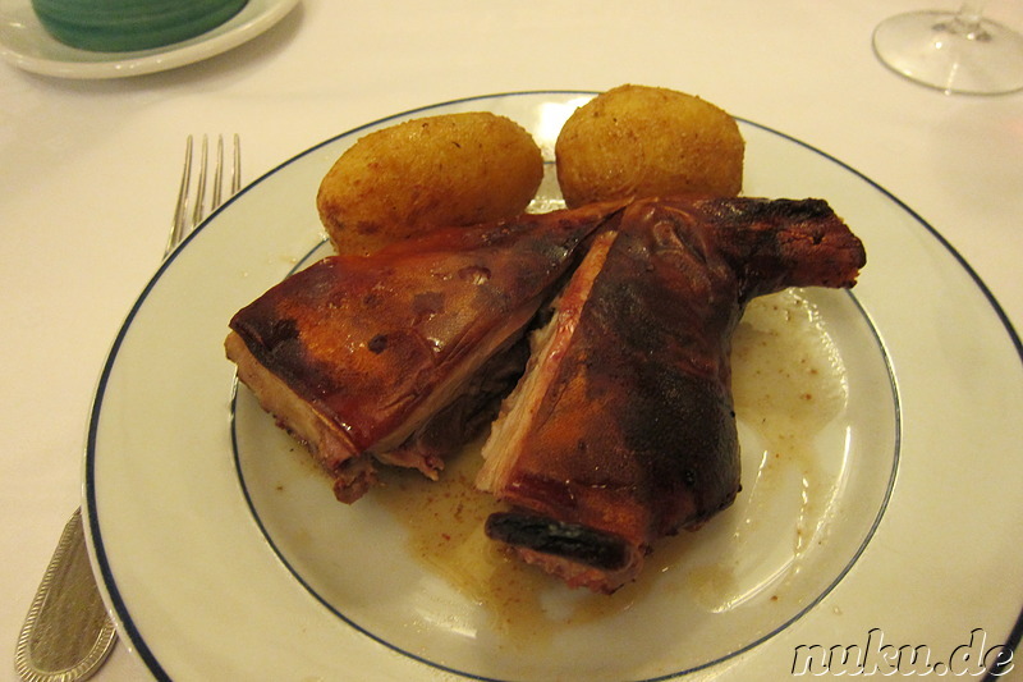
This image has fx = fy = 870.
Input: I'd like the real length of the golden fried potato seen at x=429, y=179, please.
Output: 7.2 cm
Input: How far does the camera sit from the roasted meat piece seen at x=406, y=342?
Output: 22.8 cm
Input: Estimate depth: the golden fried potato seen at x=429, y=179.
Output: 27.0 cm
